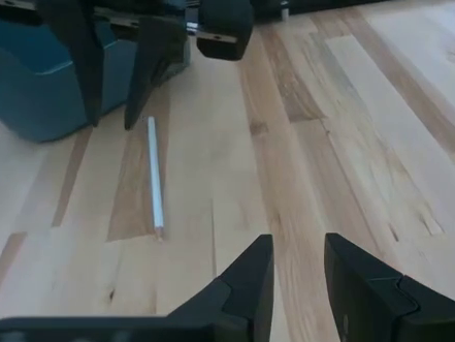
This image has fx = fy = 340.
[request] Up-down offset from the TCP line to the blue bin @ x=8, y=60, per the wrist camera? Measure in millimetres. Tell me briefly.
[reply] Roughly 58 mm up.
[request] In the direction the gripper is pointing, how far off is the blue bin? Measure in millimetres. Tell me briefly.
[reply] Close to 217 mm.
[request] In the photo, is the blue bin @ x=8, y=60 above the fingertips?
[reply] Yes.
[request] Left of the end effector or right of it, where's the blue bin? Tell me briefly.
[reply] The blue bin? left.
